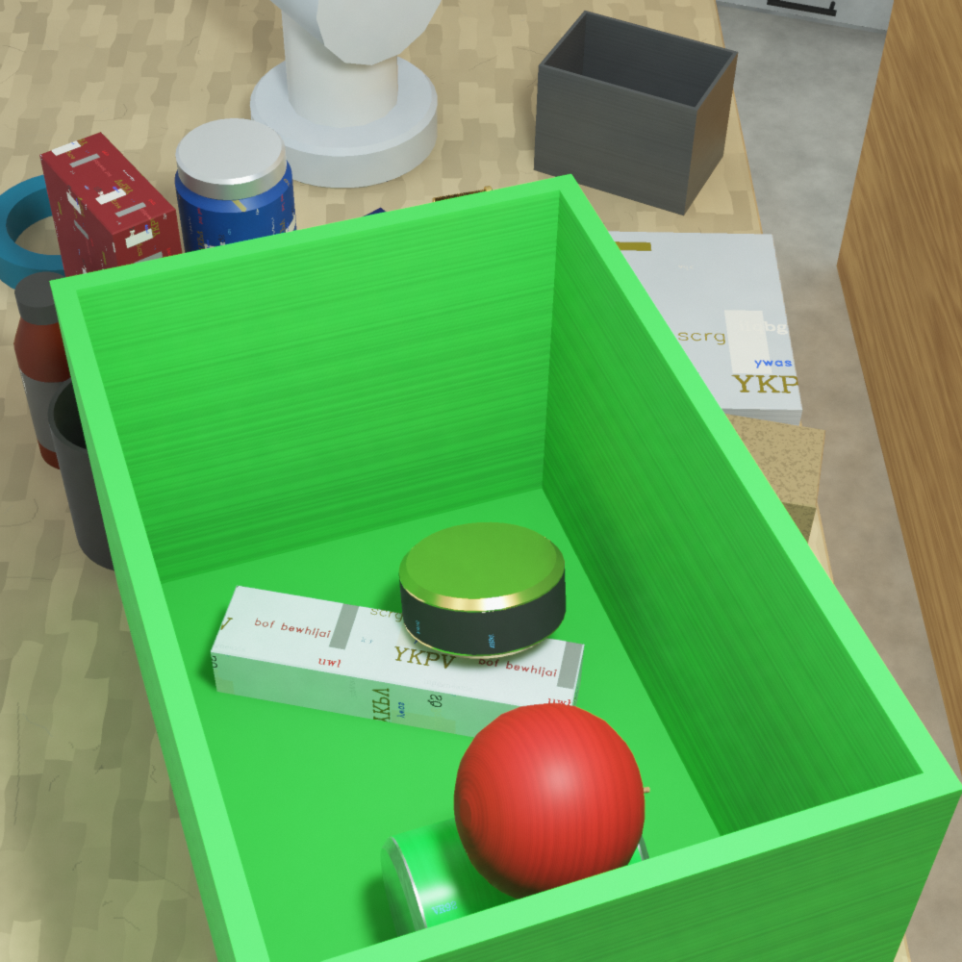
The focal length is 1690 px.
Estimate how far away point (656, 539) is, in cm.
82.0
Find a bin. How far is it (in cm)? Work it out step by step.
Pixel: (631, 123)
Opposite edges: (538, 86), (725, 137)
Apparent span = √((725 - 538)² + (137 - 86)²) = 194 px
True span ≈ 14.2 cm
Depth = focal length × true span / apparent span = 1690 × 14.2 / 194 = 123.7 cm
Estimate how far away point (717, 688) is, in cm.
78.8
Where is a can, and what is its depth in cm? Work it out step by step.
Pixel: (483, 590)
Opposite edges: (401, 597), (564, 583)
Apparent span = √((564 - 401)² + (597 - 583)²) = 164 px
True span ≈ 8.2 cm
Depth = focal length × true span / apparent span = 1690 × 8.2 / 164 = 84.5 cm
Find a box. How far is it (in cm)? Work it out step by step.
Pixel: (377, 666)
Opposite edges: (217, 637), (576, 698)
Apparent span = √((576 - 217)² + (698 - 637)²) = 364 px
True span ≈ 18.7 cm
Depth = focal length × true span / apparent span = 1690 × 18.7 / 364 = 86.8 cm
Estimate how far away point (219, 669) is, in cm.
87.3
